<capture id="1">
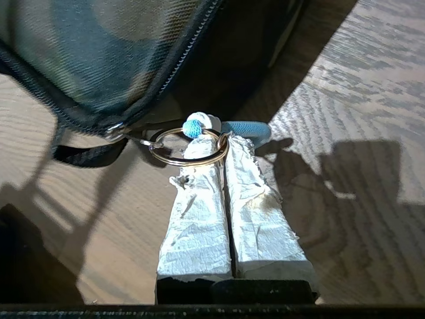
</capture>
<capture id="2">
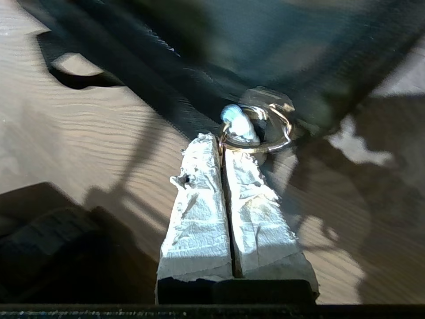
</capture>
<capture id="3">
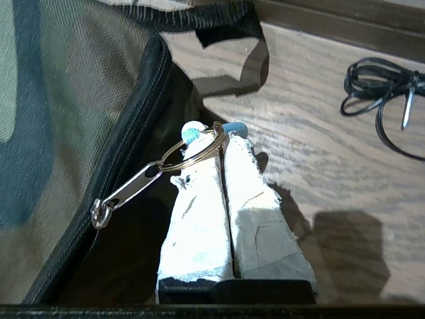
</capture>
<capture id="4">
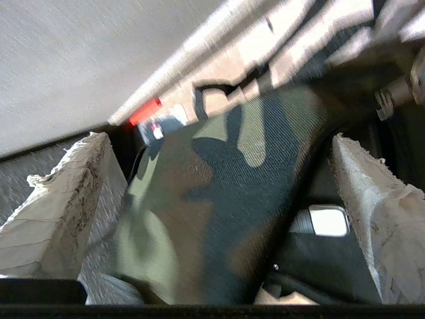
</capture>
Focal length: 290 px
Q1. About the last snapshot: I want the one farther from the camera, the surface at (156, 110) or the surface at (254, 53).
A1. surface at (156, 110)

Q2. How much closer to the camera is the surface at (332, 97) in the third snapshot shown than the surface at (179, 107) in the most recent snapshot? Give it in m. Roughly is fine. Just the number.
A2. 0.35

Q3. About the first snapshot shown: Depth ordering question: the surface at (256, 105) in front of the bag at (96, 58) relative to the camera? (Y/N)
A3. N

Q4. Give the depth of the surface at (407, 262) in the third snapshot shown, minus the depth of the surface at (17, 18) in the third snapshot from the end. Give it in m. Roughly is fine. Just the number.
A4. -0.17

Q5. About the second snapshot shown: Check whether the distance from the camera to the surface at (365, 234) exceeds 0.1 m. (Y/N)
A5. Y

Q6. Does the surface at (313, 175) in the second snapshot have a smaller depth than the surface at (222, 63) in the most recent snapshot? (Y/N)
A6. Y

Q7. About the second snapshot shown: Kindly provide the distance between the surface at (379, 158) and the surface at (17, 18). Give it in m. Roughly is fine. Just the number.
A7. 0.51

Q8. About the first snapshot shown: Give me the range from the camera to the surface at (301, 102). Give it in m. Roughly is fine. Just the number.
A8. 0.27

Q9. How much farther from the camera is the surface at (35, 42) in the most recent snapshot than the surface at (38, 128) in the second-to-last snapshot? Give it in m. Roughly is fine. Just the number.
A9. 0.12

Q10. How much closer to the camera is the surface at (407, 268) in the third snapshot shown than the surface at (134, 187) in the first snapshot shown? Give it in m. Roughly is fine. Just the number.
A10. 0.09

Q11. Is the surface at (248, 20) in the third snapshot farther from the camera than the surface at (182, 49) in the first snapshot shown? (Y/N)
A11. Y

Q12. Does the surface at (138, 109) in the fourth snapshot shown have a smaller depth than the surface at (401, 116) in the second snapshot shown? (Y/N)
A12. N

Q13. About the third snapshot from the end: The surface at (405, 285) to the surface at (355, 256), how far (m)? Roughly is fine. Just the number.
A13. 0.05

